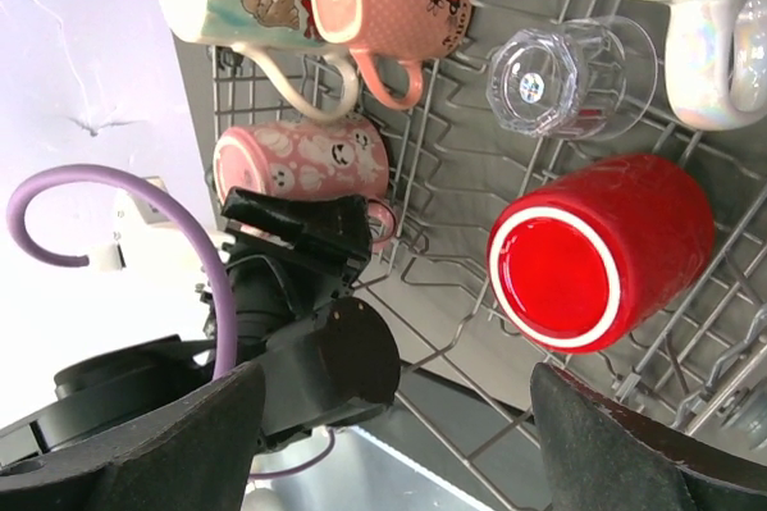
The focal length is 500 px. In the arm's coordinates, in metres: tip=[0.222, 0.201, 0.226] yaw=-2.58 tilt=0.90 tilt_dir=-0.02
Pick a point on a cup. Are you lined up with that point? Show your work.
Cup: pixel (590, 252)
Where the gripper would land if lowered straight down: (589, 275)
Gap right in the image ≈ -0.001 m
Gap up in the image ≈ 0.011 m
Image right, in the arm's axes = (cos(yaw), sin(yaw)) = (cos(-2.58), sin(-2.58)) = (-0.846, -0.533)
Image up, in the arm's axes = (-sin(yaw), cos(yaw)) = (0.533, -0.846)
Move = gap right × image right + gap up × image up = -0.001 × (-0.846, -0.533) + 0.011 × (0.533, -0.846) = (0.007, -0.009) m
New position = tip + move = (0.222, 0.201) + (0.007, -0.009) = (0.229, 0.192) m
Length of the move = √(0.007² + (-0.009)²) = 0.011 m
Lined up (within 0.02 m)? 0.011 < 0.02, so yes
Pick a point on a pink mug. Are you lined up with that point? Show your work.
Pink mug: pixel (297, 160)
Where the gripper would land if lowered straight down: (589, 275)
Gap right in the image ≈ -0.238 m
Gap up in the image ≈ 0.021 m
Image right, in the arm's axes = (cos(yaw), sin(yaw)) = (cos(-2.58), sin(-2.58)) = (-0.846, -0.533)
Image up, in the arm's axes = (-sin(yaw), cos(yaw)) = (0.533, -0.846)
Move = gap right × image right + gap up × image up = -0.238 × (-0.846, -0.533) + 0.021 × (0.533, -0.846) = (0.213, 0.109) m
New position = tip + move = (0.222, 0.201) + (0.213, 0.109) = (0.435, 0.310) m
Length of the move = √(0.213² + 0.109²) = 0.239 m
Lined up (within 0.02 m)? 0.239 ≥ 0.02, so no
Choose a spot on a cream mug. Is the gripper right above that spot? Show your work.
Cream mug: pixel (246, 22)
Where the gripper would land if lowered straight down: (589, 275)
Gap right in the image ≈ -0.227 m
Gap up in the image ≈ 0.109 m
Image right, in the arm's axes = (cos(yaw), sin(yaw)) = (cos(-2.58), sin(-2.58)) = (-0.846, -0.533)
Image up, in the arm's axes = (-sin(yaw), cos(yaw)) = (0.533, -0.846)
Move = gap right × image right + gap up × image up = -0.227 × (-0.846, -0.533) + 0.109 × (0.533, -0.846) = (0.250, 0.029) m
New position = tip + move = (0.222, 0.201) + (0.250, 0.029) = (0.472, 0.230) m
Length of the move = √(0.250² + 0.029²) = 0.252 m
Lined up (within 0.02 m)? 0.252 ≥ 0.02, so no
